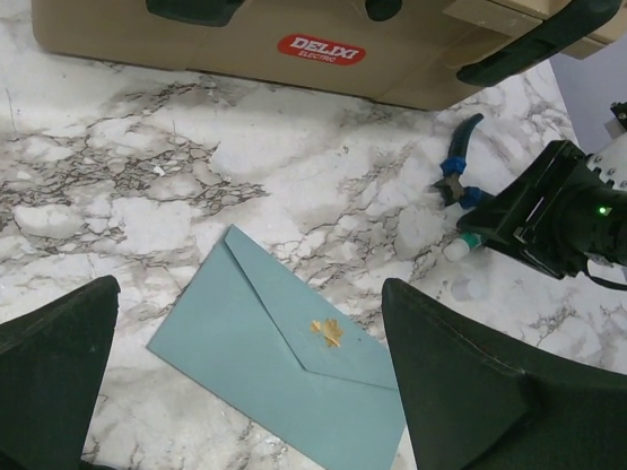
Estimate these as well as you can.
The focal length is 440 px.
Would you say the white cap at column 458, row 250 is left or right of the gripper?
right
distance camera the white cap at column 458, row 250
approx. 0.458 m
